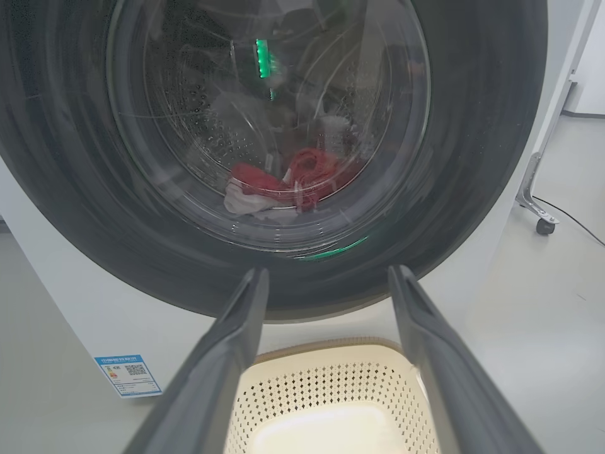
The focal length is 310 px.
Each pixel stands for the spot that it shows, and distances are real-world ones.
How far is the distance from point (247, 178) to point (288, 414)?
0.36m

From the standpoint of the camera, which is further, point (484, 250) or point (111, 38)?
point (484, 250)

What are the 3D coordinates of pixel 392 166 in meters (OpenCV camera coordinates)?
(0.099, -0.066, 0.336)

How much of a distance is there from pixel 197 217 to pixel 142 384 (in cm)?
32.8

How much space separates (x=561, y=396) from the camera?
55.5cm

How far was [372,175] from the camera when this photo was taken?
351 mm

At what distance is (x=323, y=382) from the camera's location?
1.540 ft

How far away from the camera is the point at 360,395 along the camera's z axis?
1.506 ft

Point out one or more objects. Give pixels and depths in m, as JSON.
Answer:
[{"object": "red clothes", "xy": [298, 179], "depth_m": 0.393}]

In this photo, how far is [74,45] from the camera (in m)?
0.27

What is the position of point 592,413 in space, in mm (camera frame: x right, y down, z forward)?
(573, 369, 530)

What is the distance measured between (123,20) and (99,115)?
3.34 inches

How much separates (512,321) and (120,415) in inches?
32.68

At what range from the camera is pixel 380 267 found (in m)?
0.35

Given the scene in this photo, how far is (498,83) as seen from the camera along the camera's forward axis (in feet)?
0.85

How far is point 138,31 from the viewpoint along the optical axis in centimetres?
28.7

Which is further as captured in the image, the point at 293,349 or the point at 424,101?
the point at 293,349
